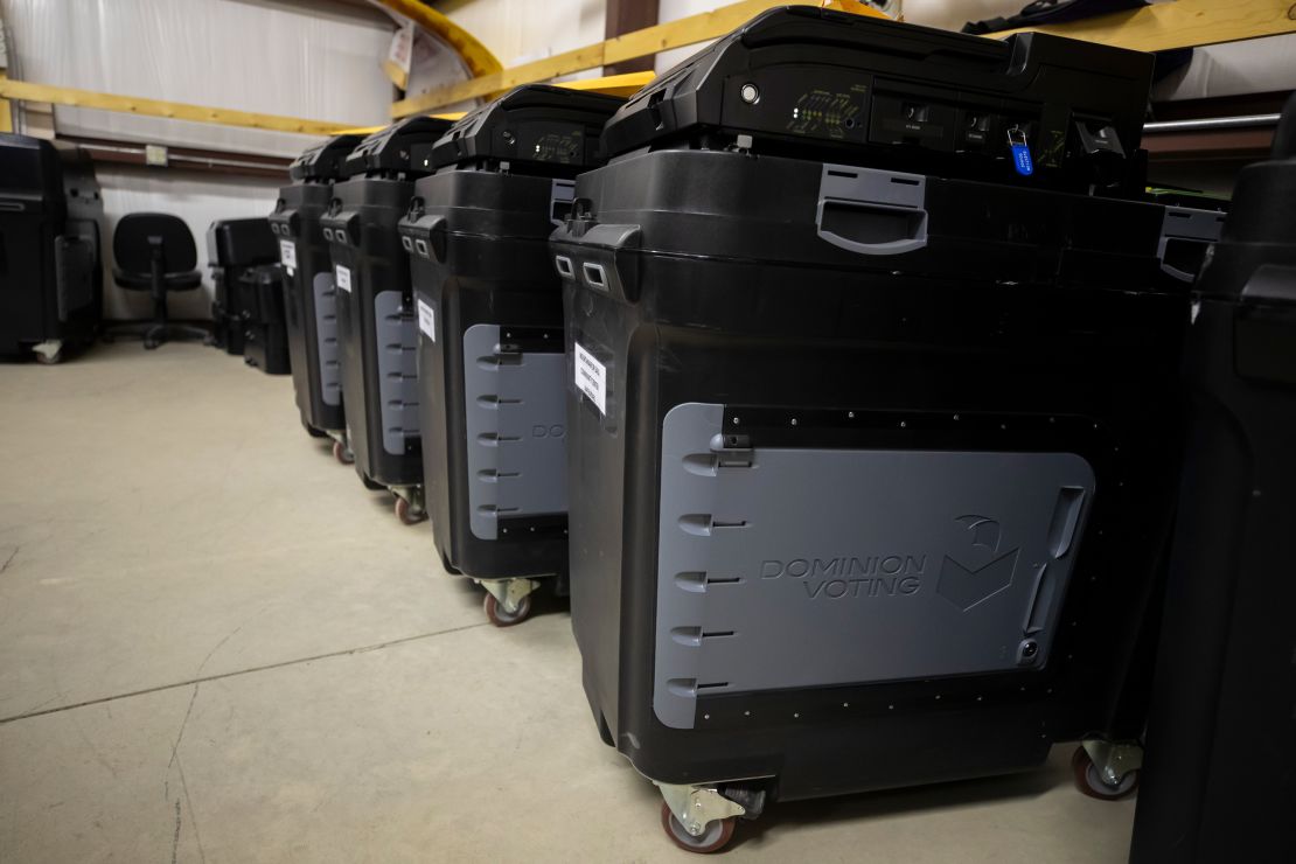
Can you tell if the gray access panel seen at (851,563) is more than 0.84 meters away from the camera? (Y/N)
Y
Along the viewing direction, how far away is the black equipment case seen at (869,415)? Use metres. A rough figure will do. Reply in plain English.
I'd say 1.2 meters.
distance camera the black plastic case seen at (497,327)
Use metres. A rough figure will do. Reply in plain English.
The black plastic case seen at (497,327) sits about 1.8 meters away.
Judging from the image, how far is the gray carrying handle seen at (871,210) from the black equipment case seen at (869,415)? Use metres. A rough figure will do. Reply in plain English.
~0.3 meters
